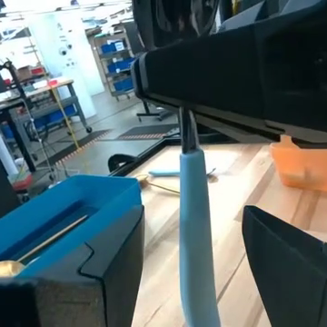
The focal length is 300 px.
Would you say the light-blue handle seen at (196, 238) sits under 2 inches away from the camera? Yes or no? no
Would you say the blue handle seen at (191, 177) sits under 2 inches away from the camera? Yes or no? no
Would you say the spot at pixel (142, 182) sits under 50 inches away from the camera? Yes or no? yes
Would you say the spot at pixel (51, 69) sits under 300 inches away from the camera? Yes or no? yes
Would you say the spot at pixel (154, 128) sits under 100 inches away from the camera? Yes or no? no
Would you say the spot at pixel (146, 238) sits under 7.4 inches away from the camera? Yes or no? no
